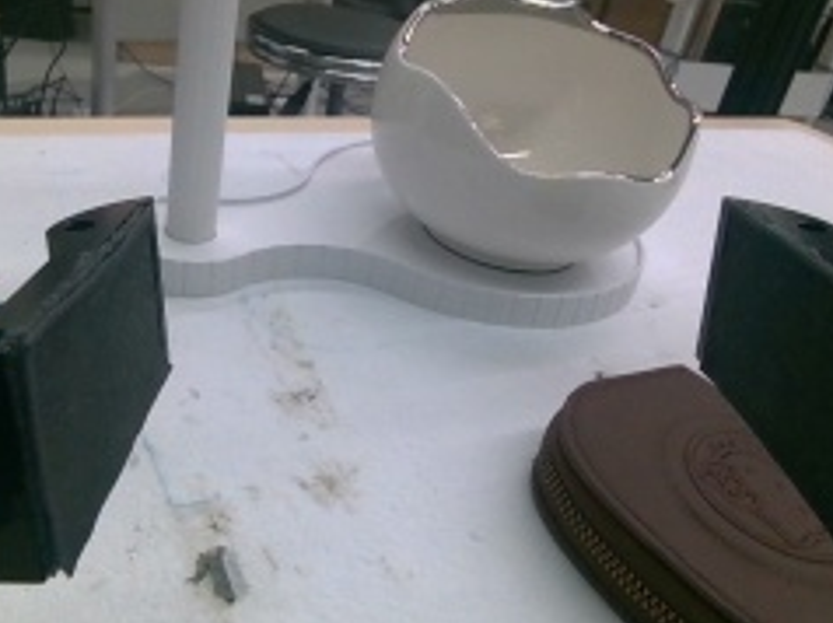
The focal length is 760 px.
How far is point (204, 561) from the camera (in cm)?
19.1
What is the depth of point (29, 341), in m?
0.066
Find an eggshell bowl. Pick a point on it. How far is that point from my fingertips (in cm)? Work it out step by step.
Where the fingertips would meet: at (432, 288), depth ≈ 11.4 cm
Eggshell bowl: at (537, 134), depth ≈ 37.8 cm
Forward = object depth - fingertip depth = 37.8 - 11.4 = 26.4 cm
Right of the fingertips ≈ 7.4 cm
Down from the fingertips ≈ -5.9 cm
Straight-line distance = √(forward² + right² + down²) = √(26.4² + 7.4² + (-5.9)²) = 28.0 cm
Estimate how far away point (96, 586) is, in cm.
18.0
